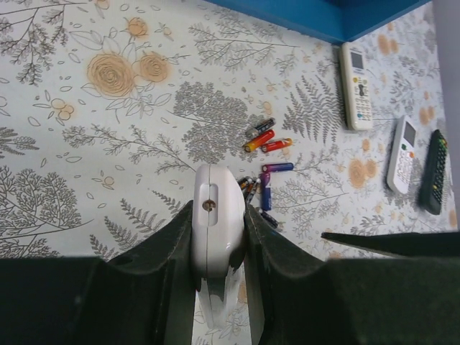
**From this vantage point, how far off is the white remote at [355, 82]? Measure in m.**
Somewhere near 0.412 m.

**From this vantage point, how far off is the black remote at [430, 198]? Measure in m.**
Somewhere near 0.514 m.

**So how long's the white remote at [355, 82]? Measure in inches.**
It's about 5.1 in long.

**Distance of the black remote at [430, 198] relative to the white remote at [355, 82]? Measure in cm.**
Roughly 27.8 cm.

